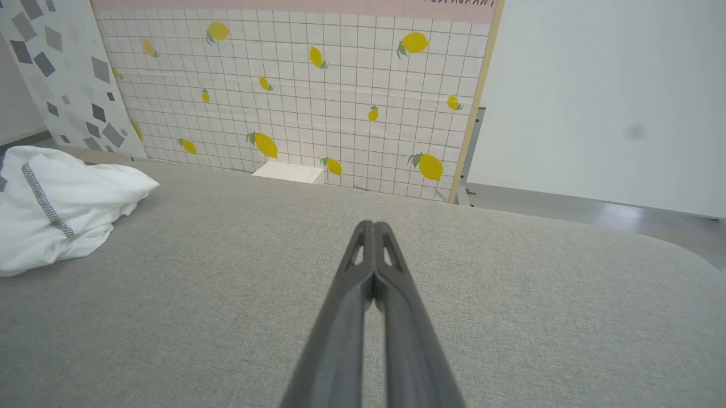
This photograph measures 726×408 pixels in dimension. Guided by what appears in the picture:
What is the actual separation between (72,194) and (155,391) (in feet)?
0.824

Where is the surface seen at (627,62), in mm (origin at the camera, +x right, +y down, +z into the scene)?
(780, -420, 795)

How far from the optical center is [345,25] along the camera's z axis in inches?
29.70

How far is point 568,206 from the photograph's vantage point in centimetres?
106.7

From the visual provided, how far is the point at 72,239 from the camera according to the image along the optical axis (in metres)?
0.289

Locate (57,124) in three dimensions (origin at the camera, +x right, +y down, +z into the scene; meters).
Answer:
(-1.350, -0.347, 1.163)

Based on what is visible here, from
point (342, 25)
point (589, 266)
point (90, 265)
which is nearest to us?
point (90, 265)

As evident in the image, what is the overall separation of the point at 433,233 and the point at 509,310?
0.417ft

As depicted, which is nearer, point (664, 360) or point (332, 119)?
point (664, 360)

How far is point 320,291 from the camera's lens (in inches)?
10.78

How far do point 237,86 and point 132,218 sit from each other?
692 mm

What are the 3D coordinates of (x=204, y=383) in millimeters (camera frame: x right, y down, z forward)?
(-118, 133, 202)

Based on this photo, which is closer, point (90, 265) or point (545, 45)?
point (90, 265)

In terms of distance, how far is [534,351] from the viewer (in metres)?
0.237

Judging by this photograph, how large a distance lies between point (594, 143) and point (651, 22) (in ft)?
1.192

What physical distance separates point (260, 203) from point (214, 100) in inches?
29.52

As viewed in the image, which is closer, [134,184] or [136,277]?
[136,277]

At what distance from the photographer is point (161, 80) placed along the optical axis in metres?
0.954

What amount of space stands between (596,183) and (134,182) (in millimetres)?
1314

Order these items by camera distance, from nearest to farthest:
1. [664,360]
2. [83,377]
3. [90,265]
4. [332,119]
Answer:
[83,377] → [664,360] → [90,265] → [332,119]

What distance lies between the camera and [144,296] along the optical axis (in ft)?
0.849

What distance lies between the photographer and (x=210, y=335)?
23.2 cm

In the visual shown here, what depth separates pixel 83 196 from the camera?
0.306 m
